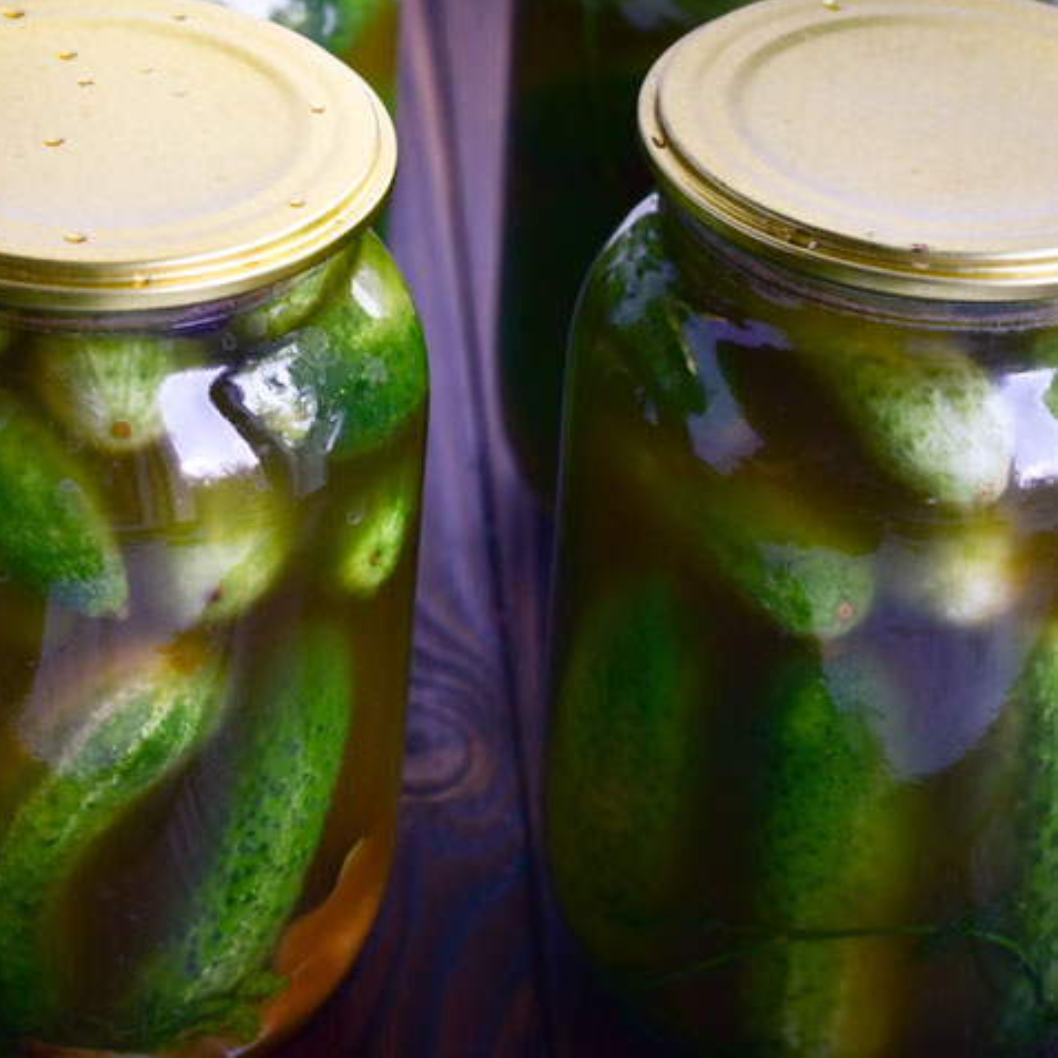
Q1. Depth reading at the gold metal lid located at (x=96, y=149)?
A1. 48.9 cm

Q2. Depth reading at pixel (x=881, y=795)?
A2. 50.5 cm

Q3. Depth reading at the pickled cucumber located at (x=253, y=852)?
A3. 51.2 cm

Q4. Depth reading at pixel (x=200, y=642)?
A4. 49.2 cm

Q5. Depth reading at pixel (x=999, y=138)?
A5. 49.8 cm

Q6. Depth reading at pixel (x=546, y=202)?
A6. 64.5 cm

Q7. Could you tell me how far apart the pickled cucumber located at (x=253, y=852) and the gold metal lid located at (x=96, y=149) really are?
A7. 10.9 cm

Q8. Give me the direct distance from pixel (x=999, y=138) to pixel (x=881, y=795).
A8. 9.9 cm

